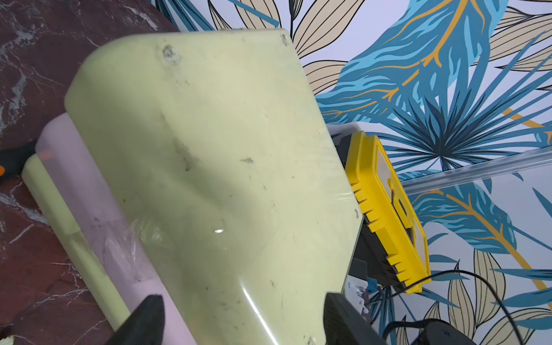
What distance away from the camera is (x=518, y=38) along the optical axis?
483mm

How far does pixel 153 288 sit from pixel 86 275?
102mm

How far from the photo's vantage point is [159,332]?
0.09m

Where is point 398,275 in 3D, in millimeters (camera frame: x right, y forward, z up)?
(275, 624, -219)

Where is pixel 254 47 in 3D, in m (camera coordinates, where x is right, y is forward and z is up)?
(-0.016, 0.176, 0.084)

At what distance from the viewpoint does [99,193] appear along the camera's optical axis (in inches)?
5.48

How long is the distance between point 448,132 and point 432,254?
1.086ft

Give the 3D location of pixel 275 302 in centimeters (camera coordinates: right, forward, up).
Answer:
(-0.1, 13.6, -6.4)

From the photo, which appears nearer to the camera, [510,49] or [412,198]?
[510,49]

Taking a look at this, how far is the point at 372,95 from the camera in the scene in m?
0.59

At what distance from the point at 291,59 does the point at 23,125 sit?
28.0cm

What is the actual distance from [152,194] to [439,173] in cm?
92.2

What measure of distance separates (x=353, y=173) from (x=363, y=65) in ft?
0.67

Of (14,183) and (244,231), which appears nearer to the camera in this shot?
(244,231)

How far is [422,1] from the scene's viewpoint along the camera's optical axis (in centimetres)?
42.4

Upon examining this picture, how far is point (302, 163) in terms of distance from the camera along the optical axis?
194mm

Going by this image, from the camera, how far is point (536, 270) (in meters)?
0.66

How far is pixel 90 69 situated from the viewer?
0.307 ft

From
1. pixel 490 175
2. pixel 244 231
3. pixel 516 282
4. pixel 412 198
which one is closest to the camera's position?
pixel 244 231

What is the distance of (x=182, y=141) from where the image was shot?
109 mm

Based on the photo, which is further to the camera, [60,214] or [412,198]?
[412,198]

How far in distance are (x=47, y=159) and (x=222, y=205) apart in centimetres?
12.2

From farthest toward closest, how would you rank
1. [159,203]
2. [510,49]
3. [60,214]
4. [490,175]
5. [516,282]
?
1. [490,175]
2. [516,282]
3. [510,49]
4. [60,214]
5. [159,203]
